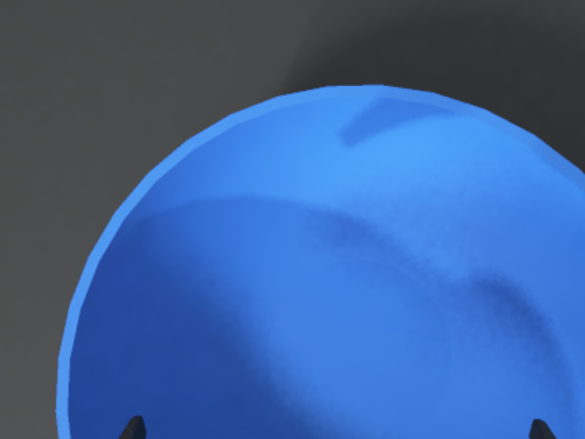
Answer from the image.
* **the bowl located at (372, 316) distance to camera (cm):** 18.3
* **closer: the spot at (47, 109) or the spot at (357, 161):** spot at (357, 161)
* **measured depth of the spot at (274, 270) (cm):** 18.6
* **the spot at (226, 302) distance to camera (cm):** 18.4
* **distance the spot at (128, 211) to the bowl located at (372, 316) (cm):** 8.6
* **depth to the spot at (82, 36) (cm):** 20.4
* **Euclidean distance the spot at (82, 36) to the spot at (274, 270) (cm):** 11.3
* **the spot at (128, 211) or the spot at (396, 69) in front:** spot at (128, 211)
